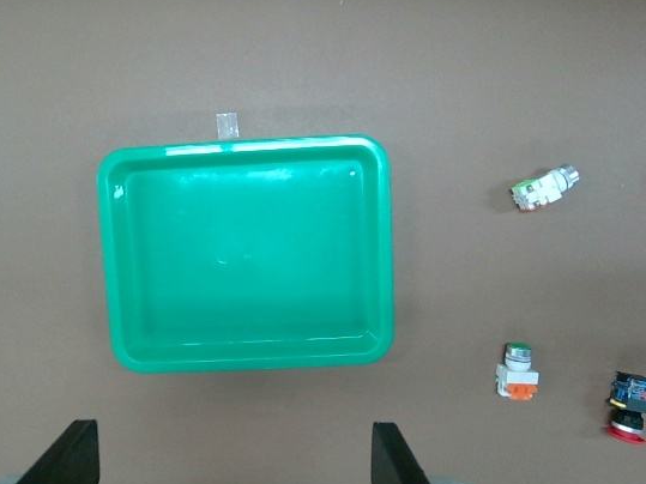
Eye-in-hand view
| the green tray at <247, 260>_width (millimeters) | 330 |
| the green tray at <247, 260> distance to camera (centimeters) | 56.3 |
